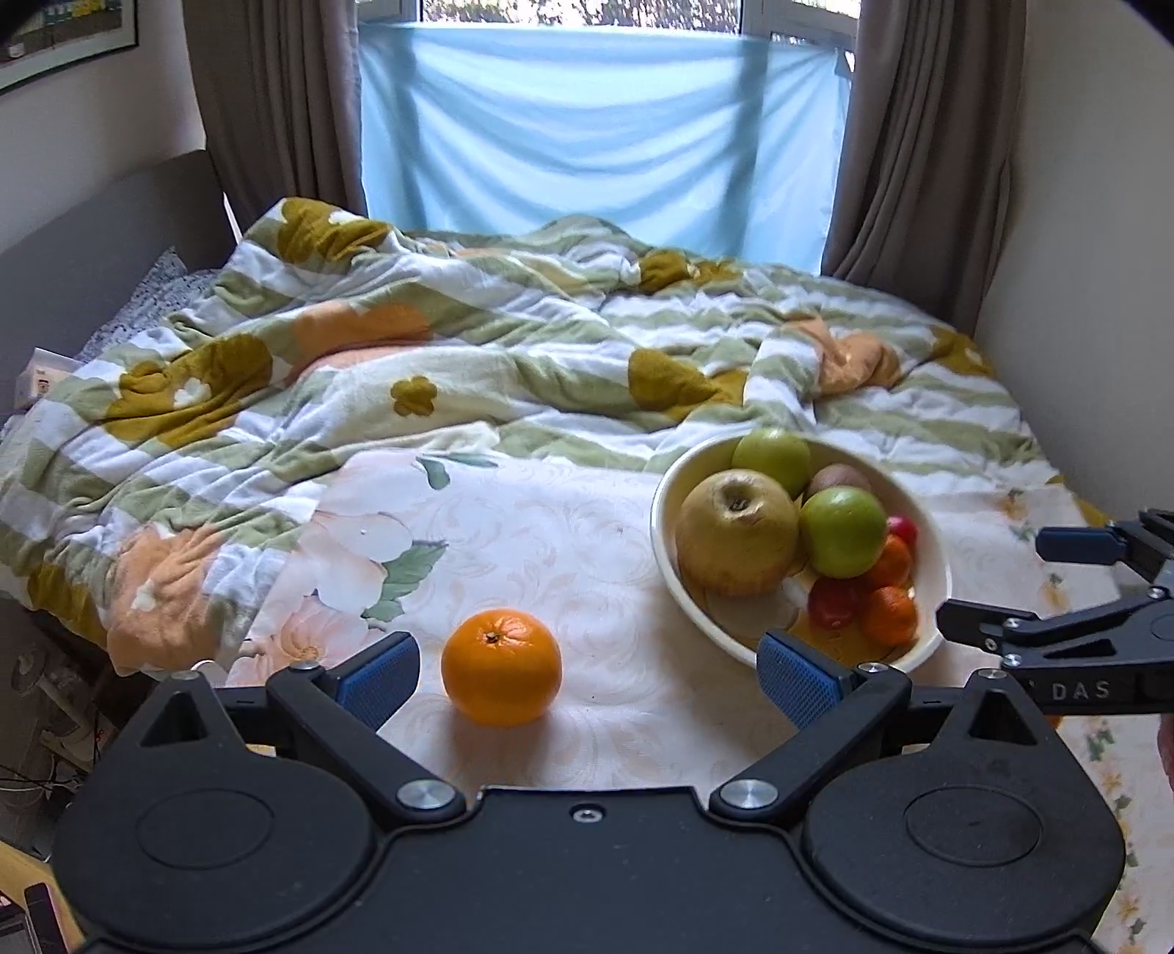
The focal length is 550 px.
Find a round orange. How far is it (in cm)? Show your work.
Location: (499, 660)
Edges: (441, 667), (561, 667)
Span in pixels = 561 - 441 = 120 px
True span ≈ 5.6 cm
Depth = focal length × true span / span in pixels = 550 × 5.6 / 120 = 25.7 cm
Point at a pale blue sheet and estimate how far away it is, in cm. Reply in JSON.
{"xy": [703, 144], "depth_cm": 117.3}
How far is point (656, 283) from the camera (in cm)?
104.0
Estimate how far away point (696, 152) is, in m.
1.190
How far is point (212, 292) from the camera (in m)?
0.817
